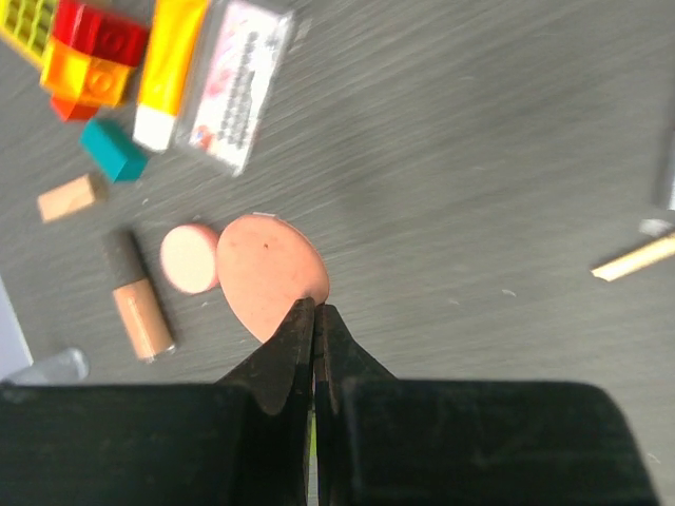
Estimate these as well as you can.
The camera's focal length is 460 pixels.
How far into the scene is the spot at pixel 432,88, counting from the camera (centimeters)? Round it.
28 cm
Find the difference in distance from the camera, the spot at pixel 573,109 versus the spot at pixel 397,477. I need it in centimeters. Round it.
22 cm
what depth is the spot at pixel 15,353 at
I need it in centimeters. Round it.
54 cm
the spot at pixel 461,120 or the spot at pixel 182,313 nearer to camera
The spot at pixel 461,120
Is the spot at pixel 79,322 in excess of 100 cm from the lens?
No
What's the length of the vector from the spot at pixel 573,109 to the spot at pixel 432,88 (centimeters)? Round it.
8 cm
